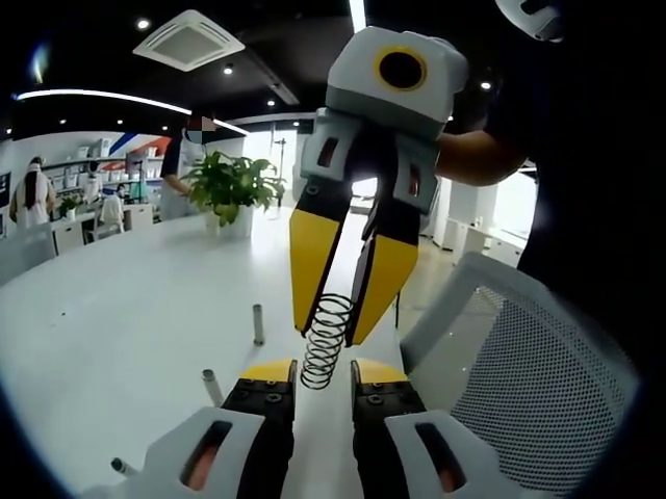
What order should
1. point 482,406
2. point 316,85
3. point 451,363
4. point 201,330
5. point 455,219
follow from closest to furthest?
1. point 482,406
2. point 451,363
3. point 201,330
4. point 316,85
5. point 455,219

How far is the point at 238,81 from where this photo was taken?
9.802 feet

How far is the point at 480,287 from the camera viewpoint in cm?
22.7

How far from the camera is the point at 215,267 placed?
495 millimetres

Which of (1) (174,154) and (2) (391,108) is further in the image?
(1) (174,154)

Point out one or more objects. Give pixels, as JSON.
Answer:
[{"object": "spring", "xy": [327, 338]}, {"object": "white counter", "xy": [124, 312]}]

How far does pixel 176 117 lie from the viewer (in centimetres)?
352.7

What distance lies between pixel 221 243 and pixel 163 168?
96.9cm

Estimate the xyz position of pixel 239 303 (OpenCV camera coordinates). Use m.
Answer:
(-0.156, 0.079, 0.360)

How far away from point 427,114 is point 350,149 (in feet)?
0.174

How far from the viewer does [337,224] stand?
9.0 centimetres

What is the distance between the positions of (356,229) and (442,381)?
102.5 cm

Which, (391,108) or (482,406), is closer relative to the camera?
(391,108)

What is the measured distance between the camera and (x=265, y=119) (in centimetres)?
455.4

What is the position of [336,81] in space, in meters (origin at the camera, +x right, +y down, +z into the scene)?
(0.004, -0.101, 0.097)

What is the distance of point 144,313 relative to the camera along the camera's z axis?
26.6 centimetres

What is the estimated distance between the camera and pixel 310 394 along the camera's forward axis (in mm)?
200

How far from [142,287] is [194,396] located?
1.062ft
